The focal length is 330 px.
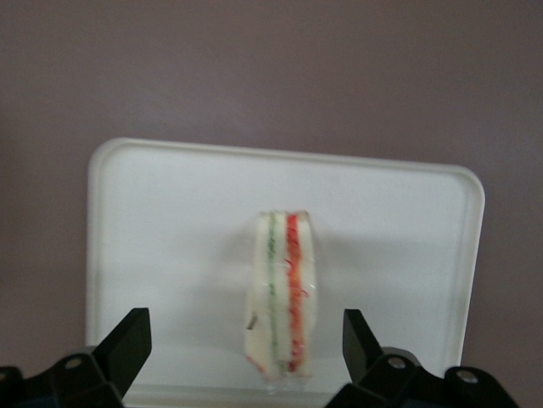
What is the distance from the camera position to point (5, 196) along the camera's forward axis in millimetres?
312

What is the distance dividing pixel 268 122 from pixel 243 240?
4.58 inches

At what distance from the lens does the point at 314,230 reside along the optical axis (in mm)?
324

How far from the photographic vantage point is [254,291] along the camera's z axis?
10.91 inches

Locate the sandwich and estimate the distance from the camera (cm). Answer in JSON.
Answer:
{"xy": [283, 293], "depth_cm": 27.1}

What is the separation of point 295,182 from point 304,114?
2.56 inches

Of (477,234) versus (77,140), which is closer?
(77,140)

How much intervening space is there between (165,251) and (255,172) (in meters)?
0.117

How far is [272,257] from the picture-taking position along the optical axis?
0.904 feet

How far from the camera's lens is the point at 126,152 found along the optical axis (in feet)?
1.013

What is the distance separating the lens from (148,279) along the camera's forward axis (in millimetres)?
323

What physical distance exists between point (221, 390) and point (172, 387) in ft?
0.162

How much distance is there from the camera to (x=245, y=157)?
315 millimetres

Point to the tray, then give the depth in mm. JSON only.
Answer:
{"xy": [170, 220], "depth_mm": 318}

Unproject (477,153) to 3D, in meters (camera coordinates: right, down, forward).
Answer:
(0.202, -0.054, 0.324)

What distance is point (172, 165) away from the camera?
0.312 m

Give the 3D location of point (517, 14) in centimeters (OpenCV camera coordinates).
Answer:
(23.1, -18.3, 31.2)
